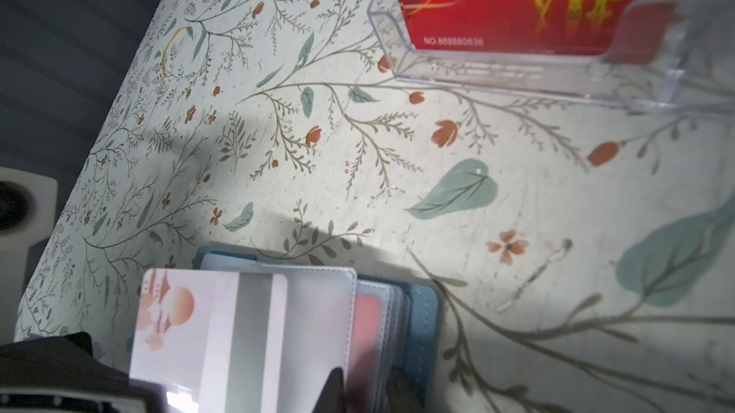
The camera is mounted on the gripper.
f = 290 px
Is it accurate to tell a viewer of this photo that the white card at x=220, y=348 sits on the right side of the red card at x=367, y=321?
A: yes B: no

B

Measuring the gap starting at the gripper and ending at the white card at x=220, y=348, which direction would the ruler point, from the camera's view, left or right?
A: left B: right

A

